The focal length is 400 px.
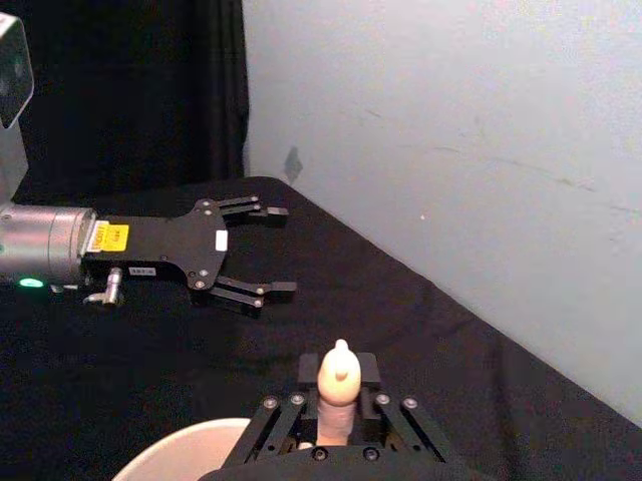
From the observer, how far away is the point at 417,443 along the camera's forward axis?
11.5 centimetres

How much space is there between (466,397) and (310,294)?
202mm

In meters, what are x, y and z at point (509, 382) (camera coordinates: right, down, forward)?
(0.175, 0.131, 0.362)

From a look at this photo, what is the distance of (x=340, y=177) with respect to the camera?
632 millimetres

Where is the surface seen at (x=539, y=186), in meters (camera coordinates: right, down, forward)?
(0.207, -0.051, 0.368)

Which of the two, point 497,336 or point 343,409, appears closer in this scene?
point 343,409

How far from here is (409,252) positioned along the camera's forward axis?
532 millimetres

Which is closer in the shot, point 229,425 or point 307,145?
point 229,425

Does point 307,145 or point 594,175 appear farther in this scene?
point 307,145

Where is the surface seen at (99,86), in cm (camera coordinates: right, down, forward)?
(-41.5, -29.3, 74.3)

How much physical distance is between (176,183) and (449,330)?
69.8 centimetres

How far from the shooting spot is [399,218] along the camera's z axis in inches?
21.12

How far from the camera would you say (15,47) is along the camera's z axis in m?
0.183

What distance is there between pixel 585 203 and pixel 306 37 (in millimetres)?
481

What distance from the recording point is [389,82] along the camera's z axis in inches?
19.61

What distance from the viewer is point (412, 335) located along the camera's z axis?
412mm

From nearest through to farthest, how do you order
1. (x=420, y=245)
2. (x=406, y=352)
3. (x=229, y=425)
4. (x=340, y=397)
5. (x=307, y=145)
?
(x=340, y=397)
(x=229, y=425)
(x=406, y=352)
(x=420, y=245)
(x=307, y=145)

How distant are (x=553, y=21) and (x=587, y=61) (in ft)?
0.153

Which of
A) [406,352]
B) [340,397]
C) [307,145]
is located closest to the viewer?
[340,397]

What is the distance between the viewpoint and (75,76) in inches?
28.30

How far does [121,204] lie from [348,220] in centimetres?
38.0

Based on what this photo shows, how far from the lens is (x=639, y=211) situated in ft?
1.002

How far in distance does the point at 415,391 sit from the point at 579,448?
0.129 m
